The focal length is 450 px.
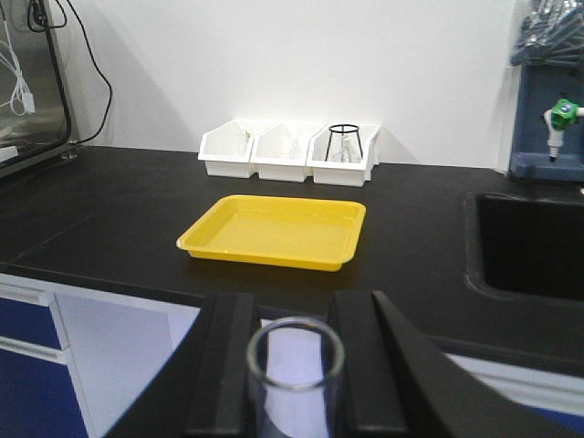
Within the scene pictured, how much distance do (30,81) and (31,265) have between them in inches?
29.09

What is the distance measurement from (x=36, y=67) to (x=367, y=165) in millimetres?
1027

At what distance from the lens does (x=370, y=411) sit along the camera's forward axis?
7.9 centimetres

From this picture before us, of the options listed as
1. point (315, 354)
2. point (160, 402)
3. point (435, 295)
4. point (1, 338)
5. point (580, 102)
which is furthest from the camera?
point (580, 102)

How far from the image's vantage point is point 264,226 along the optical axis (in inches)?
37.94

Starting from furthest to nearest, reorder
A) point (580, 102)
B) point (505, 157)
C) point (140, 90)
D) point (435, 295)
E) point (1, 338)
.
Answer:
point (140, 90) > point (505, 157) > point (580, 102) > point (1, 338) > point (435, 295)

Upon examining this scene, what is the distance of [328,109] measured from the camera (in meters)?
1.323

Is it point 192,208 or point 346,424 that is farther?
point 192,208

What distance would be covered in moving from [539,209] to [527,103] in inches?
11.05

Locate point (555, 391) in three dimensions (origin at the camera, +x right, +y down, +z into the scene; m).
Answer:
(0.355, 0.254, 0.612)

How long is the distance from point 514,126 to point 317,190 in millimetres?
532

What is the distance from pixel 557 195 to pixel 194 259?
2.695 ft

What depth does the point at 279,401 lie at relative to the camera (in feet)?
0.282

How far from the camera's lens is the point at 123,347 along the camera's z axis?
2.947 feet

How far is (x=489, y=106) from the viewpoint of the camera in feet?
3.877

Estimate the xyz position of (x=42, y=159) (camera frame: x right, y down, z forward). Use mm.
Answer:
(-780, -141, 1423)

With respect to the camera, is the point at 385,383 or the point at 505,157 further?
the point at 505,157

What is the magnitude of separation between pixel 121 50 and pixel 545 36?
121.4 centimetres

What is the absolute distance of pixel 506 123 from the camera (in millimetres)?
1178

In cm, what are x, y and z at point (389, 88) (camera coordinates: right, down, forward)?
(26.9, -31.8, 124.7)

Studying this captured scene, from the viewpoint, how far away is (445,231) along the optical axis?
2.960 ft

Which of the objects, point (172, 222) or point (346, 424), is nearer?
point (346, 424)

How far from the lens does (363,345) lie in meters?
0.098
